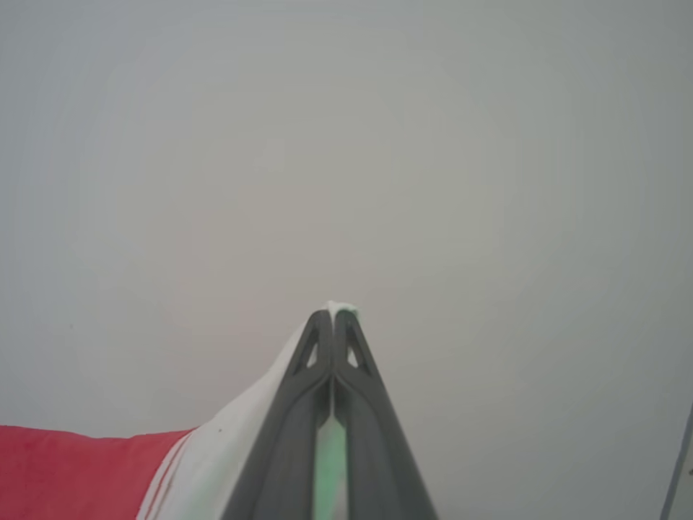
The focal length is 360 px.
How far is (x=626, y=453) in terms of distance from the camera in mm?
408

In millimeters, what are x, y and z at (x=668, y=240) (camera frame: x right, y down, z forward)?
(329, -20, 370)

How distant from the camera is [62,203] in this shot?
0.447 metres

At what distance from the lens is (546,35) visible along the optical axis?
354 millimetres

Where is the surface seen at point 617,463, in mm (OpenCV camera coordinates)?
(310, 233, 411)

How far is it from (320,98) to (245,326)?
284 mm

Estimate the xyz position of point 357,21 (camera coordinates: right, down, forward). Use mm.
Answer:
(12, -254, 375)

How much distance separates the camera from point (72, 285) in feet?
1.536

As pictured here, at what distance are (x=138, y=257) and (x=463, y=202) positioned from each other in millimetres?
404

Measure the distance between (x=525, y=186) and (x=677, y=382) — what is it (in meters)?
0.277

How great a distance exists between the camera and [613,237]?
0.376 meters

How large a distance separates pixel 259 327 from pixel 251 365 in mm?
51

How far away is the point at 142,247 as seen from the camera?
447 millimetres

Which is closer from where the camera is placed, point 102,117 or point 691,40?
point 691,40

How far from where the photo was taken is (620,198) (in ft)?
1.212

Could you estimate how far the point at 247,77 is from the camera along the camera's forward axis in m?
0.394

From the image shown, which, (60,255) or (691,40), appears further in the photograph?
(60,255)

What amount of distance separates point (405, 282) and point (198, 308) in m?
0.262

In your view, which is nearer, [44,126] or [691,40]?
[691,40]

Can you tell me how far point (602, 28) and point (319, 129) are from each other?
0.295 metres

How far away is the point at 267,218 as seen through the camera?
41.9 cm
